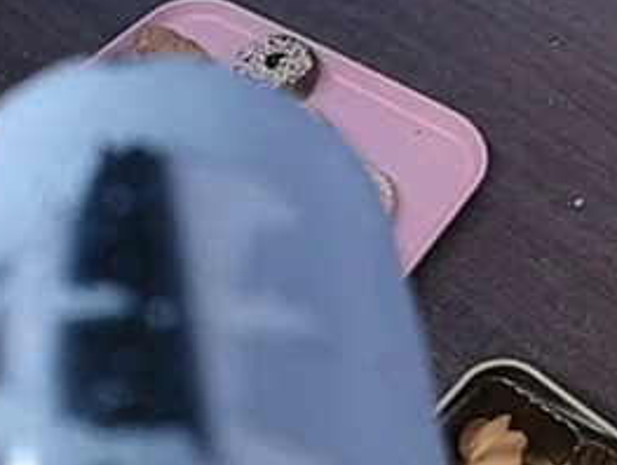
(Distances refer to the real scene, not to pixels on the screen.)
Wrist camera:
Question: If I drew a straight line from pixel <299, 38> to pixel <90, 3>, how long would it be?
Answer: ~5.9 inches

Question: Quick sanity check: pixel <554, 219> more than 30 inches out from the camera? (yes/no)
Answer: No

Question: I need to know: is pixel <442, 205> over 11 inches from the camera? (yes/no)
Answer: Yes

Question: Depth to pixel <350, 55>, please.
Answer: ~17.9 inches

Question: Identify the one closer to the camera: pixel <449, 210> or pixel <90, 3>.
Answer: Pixel <449, 210>

Question: hey which is further back, pixel <299, 38> or pixel <526, 376>
Answer: Pixel <299, 38>

Question: Give an estimate of the distance between pixel <554, 219> and pixel <350, 55>.
Answer: ~6.1 inches

